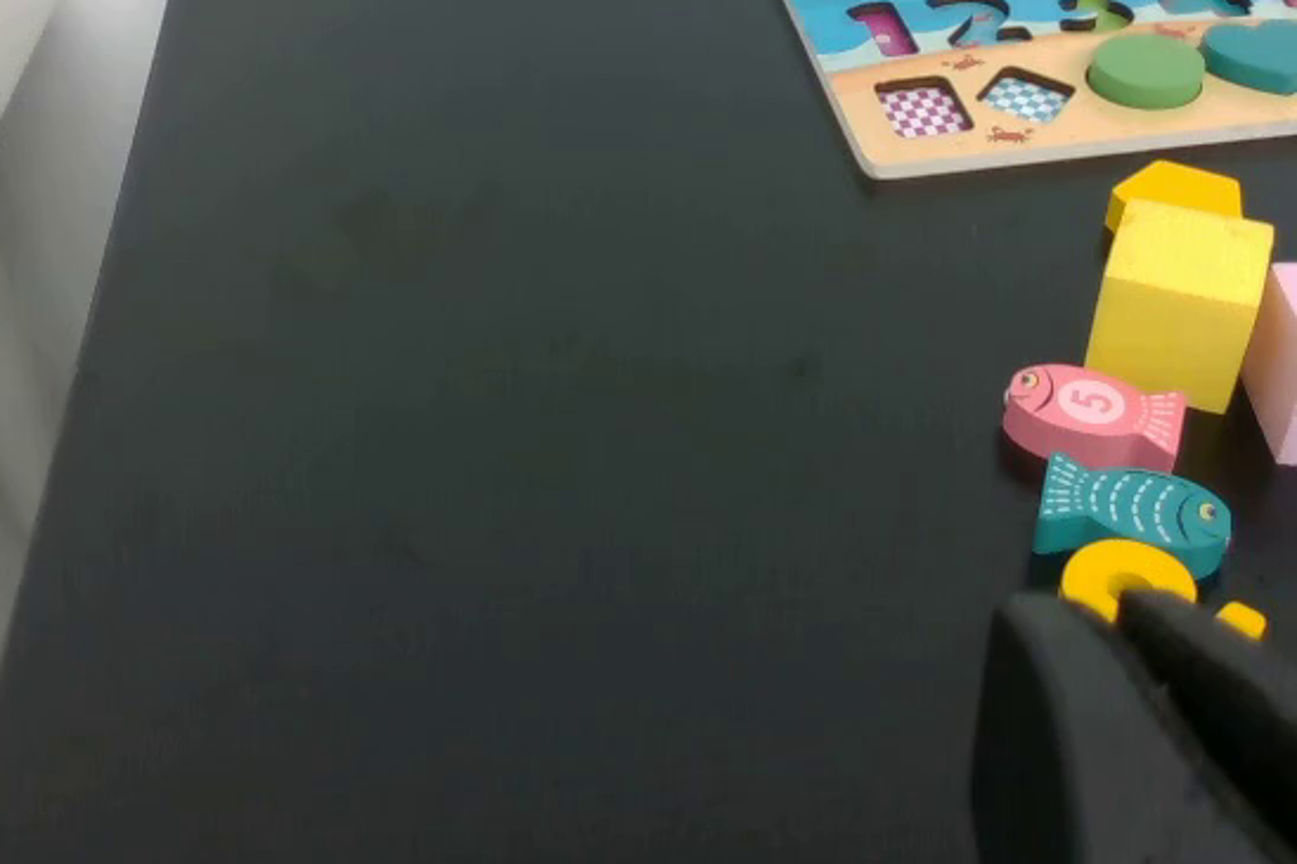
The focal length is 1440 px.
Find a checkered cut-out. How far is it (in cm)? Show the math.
Location: (921, 112)
Edge pixels: (889, 117), (959, 105)
Size in pixels = √((959 − 889)² + (117 − 105)²) = 71 px
Actual size ≈ 2.5 cm
Depth = focal length × actual size / size in pixels = 1440 × 2.5 / 71 = 50.7 cm
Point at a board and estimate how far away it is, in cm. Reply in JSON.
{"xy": [952, 17], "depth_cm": 54.4}
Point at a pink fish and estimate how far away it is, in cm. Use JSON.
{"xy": [1078, 413], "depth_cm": 36.6}
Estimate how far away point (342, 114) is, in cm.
52.6
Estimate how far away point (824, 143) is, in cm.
49.0
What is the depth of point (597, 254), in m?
0.451
